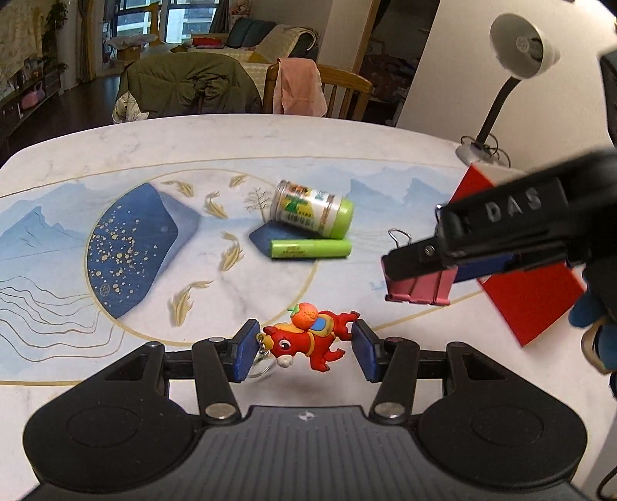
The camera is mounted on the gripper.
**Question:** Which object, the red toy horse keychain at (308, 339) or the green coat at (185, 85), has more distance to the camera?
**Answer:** the green coat

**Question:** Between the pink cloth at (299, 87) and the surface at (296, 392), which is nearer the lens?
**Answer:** the surface at (296, 392)

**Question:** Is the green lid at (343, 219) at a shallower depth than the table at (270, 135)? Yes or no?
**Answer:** yes

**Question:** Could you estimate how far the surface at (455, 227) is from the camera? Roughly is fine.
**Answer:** 9 cm

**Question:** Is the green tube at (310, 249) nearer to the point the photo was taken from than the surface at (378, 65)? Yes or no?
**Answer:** yes

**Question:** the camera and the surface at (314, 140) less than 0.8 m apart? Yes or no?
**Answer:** yes

